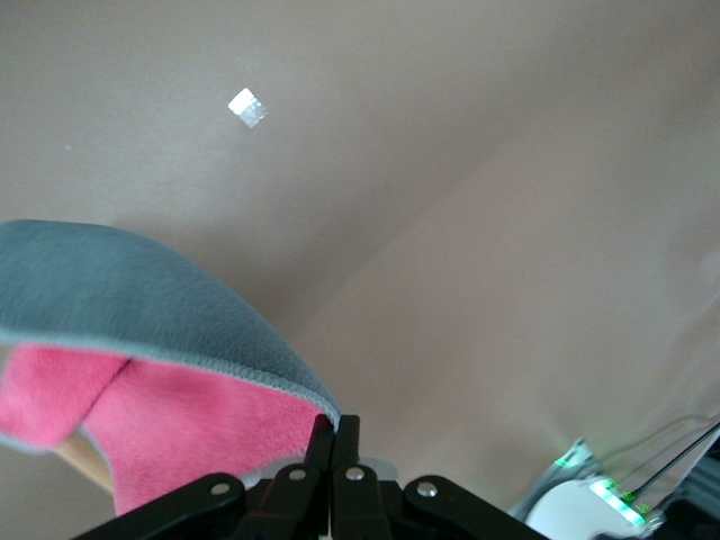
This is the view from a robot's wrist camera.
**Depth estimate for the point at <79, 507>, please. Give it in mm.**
426 millimeters

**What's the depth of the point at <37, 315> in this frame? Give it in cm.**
16.1 centimeters

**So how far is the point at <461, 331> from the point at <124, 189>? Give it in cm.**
40.9 centimeters

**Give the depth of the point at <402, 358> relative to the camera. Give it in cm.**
53.1 centimeters

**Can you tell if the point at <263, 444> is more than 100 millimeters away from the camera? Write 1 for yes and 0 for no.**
1

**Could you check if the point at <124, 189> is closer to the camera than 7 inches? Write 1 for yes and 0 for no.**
0

